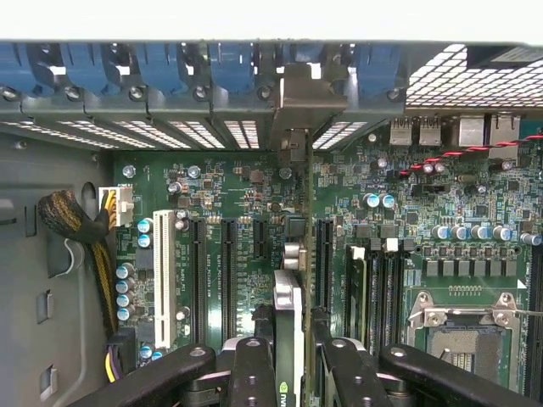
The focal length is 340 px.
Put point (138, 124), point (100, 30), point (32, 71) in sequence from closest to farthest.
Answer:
point (100, 30)
point (32, 71)
point (138, 124)

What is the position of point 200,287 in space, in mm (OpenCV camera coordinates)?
(-46, 52, 218)

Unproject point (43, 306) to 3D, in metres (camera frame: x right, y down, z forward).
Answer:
(-0.110, 0.048, 0.160)

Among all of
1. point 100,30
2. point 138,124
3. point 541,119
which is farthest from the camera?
point 541,119

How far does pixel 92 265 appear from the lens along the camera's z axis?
0.20 metres

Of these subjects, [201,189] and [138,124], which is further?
[201,189]

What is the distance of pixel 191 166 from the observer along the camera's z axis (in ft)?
0.70

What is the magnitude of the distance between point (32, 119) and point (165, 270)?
0.12 metres

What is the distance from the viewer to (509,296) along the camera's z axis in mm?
221

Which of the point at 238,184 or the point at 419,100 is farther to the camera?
the point at 238,184

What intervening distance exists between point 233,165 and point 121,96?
4.47 inches

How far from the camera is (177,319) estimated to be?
21.3 centimetres

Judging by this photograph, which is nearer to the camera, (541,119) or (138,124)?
(138,124)

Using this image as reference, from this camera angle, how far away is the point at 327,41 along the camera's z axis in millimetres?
65

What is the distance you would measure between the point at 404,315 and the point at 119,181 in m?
0.21

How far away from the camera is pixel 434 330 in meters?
0.22

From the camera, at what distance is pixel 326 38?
0.210 feet

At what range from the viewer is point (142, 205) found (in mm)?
216

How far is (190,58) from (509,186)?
0.714 ft

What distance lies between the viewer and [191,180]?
0.21 m

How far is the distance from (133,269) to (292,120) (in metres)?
0.15

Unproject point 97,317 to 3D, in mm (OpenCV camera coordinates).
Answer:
(-109, 69, 208)

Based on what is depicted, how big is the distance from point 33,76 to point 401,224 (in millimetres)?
203
